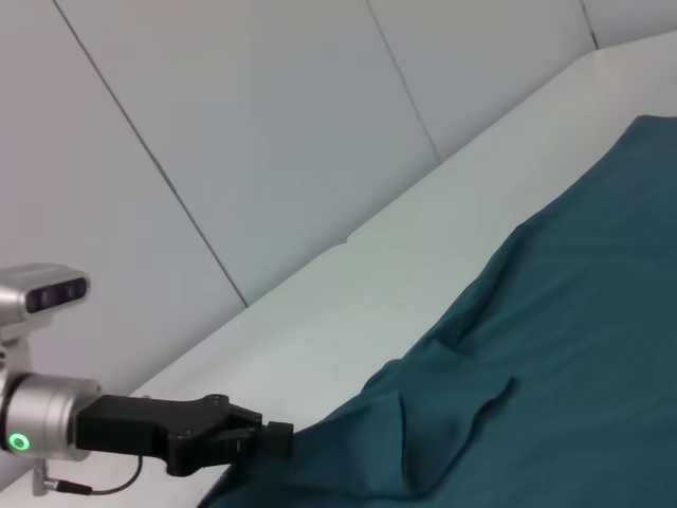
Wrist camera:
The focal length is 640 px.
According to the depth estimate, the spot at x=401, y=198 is 94.0 centimetres from the camera.
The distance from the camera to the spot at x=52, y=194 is 75.3 centimetres.
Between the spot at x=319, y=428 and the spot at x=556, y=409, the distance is 17.6 centimetres.
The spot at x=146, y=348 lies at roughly 82.9 centimetres from the camera.
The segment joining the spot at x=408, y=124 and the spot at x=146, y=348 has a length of 49.5 centimetres.
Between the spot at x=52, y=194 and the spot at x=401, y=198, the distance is 46.3 centimetres.
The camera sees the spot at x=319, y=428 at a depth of 48.8 centimetres.
